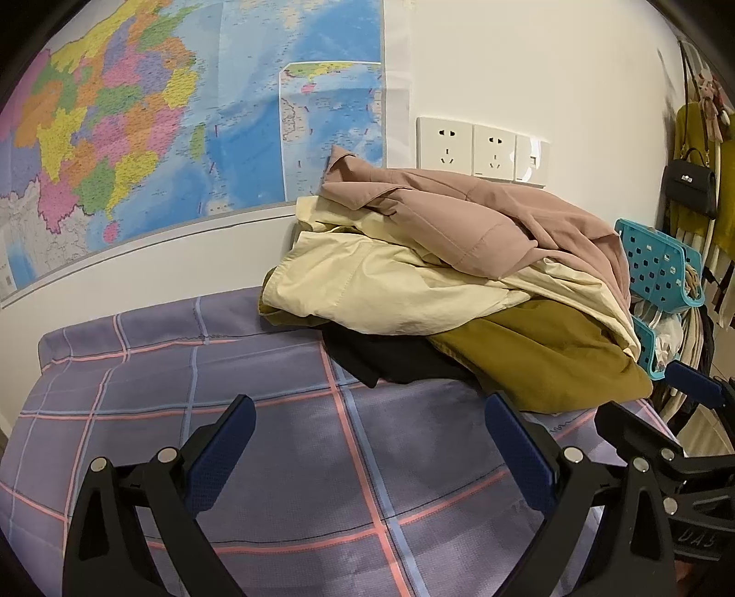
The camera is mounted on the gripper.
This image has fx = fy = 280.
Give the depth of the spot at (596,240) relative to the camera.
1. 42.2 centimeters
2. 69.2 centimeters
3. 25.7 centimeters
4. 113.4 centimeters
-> 3. 25.7 centimeters
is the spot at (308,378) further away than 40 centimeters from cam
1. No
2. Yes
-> 1. No
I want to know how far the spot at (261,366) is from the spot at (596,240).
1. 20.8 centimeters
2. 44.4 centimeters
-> 2. 44.4 centimeters
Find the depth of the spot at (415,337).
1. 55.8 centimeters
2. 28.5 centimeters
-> 2. 28.5 centimeters
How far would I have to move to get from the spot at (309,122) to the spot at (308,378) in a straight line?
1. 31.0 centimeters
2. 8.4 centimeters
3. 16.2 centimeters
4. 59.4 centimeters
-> 1. 31.0 centimeters
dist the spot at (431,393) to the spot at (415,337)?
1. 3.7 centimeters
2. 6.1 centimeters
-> 2. 6.1 centimeters
